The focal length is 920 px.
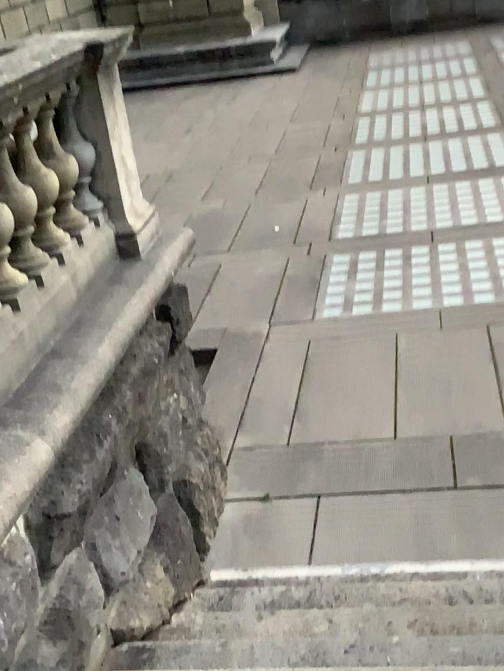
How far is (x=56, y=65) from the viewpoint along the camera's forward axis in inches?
155

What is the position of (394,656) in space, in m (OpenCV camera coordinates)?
(0.55, 1.24, 3.52)

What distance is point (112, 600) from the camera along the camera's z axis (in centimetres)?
399

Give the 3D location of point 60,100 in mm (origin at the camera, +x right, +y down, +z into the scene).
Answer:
(-906, -1115, 4418)

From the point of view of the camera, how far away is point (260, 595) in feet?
14.8

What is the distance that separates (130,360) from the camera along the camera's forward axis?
13.6 feet

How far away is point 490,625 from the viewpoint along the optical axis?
3773mm

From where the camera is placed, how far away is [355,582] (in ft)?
15.2

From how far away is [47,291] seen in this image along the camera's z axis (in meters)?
3.95

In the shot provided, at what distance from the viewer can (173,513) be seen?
472 cm

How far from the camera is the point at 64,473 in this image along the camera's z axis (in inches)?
139
